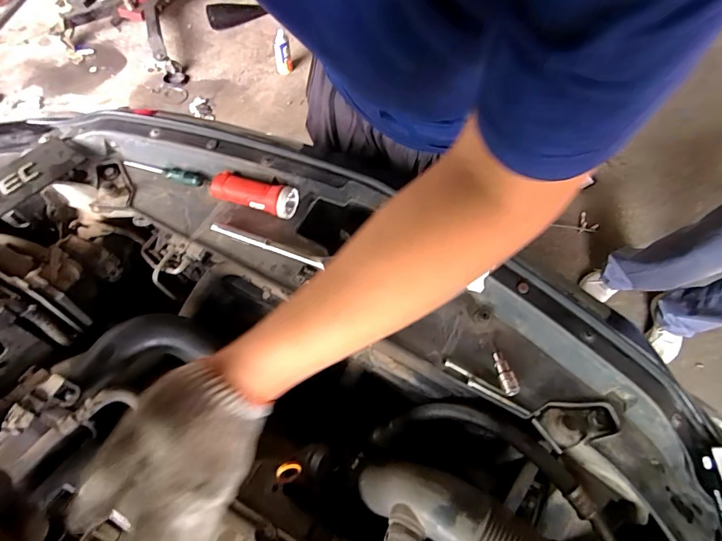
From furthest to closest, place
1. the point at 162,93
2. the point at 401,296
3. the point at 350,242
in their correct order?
the point at 162,93 → the point at 350,242 → the point at 401,296

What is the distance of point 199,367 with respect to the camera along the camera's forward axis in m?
0.320

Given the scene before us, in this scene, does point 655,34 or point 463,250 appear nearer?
point 655,34

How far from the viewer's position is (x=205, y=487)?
29.6 cm

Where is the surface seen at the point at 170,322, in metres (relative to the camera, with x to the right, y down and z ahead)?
(-0.276, 0.076, 0.598)

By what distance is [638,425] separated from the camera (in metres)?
0.476

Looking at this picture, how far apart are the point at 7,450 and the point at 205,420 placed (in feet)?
1.124

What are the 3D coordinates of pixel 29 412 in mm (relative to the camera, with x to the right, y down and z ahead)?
(-374, 160, 465)

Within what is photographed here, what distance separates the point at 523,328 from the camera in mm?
527

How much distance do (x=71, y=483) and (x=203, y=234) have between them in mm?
331

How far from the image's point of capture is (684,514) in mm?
448

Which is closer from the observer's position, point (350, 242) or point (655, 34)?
point (655, 34)

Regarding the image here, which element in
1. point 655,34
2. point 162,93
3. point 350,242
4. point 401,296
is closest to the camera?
point 655,34

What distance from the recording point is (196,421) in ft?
0.975

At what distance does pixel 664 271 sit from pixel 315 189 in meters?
1.067

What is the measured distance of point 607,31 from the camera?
17.6 cm

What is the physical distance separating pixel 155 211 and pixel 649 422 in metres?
0.702

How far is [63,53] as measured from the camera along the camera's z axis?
1.922 metres

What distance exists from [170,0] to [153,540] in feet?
8.023

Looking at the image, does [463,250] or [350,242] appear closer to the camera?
[463,250]

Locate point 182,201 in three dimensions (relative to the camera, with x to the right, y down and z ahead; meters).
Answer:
(-0.270, -0.104, 0.623)

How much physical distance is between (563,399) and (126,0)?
2382 millimetres

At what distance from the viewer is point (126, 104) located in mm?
1793
